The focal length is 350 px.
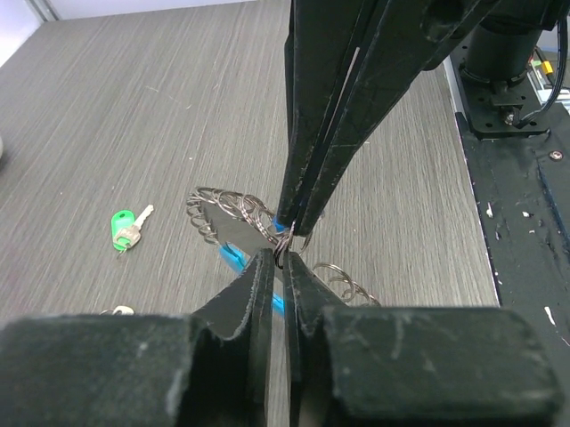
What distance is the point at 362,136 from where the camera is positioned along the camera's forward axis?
9.8 cm

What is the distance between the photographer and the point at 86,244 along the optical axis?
0.34 m

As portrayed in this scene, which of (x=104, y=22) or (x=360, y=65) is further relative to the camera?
(x=104, y=22)

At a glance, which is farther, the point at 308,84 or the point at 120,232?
the point at 120,232

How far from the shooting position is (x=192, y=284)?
30.3 centimetres

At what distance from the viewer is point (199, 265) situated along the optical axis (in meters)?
0.31

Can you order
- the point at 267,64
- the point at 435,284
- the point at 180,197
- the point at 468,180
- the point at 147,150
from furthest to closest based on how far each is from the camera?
the point at 267,64, the point at 147,150, the point at 180,197, the point at 468,180, the point at 435,284

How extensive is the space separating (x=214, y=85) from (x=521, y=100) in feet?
1.19

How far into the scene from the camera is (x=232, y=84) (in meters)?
0.46

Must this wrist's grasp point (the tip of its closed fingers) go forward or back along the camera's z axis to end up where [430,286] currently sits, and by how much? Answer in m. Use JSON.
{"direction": "forward", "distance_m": 0.125}

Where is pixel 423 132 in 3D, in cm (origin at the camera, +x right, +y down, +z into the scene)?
(14.6, -8.9, 37.1)

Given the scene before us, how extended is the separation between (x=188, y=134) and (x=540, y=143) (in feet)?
1.23

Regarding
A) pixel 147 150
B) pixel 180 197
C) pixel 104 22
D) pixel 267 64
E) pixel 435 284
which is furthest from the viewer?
pixel 104 22

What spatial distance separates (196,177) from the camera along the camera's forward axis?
0.37 m

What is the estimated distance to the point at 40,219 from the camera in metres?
0.37

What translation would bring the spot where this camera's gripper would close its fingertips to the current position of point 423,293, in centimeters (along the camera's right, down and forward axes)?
(11.1, 4.2, 12.2)

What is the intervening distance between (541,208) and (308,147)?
29.0 cm

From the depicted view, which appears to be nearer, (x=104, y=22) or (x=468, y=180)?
(x=468, y=180)

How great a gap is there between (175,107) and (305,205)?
39.2cm

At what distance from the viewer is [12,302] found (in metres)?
0.32

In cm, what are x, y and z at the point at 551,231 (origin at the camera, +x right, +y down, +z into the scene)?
(22.0, 1.4, 28.6)

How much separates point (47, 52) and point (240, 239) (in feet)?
2.09

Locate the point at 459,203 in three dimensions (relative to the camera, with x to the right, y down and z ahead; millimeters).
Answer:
(156, -11, 314)

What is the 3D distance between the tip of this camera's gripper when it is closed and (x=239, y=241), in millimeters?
38

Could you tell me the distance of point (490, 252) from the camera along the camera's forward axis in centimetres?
28.4

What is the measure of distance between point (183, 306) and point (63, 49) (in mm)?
551

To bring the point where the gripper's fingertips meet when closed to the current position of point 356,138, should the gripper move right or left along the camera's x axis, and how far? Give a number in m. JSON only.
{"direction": "right", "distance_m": 0.023}
